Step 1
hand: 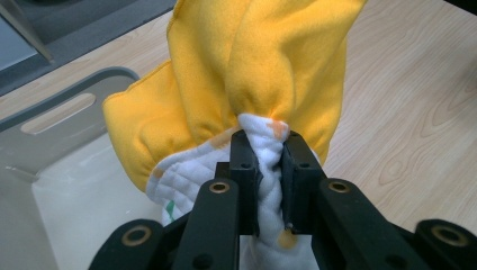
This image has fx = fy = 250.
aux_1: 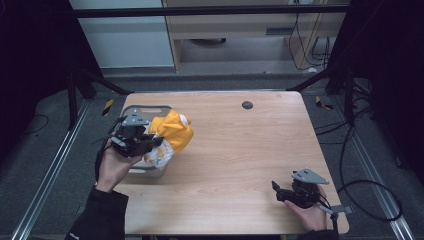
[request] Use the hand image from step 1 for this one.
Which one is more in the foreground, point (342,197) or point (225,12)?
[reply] point (342,197)
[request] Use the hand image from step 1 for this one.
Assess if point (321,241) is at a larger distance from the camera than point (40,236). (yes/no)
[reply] no
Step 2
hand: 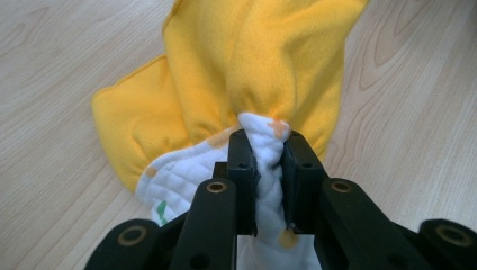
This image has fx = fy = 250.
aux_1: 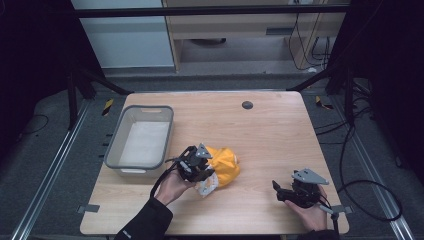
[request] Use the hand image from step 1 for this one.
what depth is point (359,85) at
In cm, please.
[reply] 37.2
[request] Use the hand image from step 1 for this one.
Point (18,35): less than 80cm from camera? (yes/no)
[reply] no
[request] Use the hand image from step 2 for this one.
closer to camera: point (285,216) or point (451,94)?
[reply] point (285,216)
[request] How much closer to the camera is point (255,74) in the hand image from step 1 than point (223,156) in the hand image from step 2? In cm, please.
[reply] 2.5
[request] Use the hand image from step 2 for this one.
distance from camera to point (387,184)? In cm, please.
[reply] 17.2
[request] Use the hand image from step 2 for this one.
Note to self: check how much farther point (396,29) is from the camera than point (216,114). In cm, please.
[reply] 10.1
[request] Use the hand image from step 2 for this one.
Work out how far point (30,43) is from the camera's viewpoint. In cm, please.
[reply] 20.9
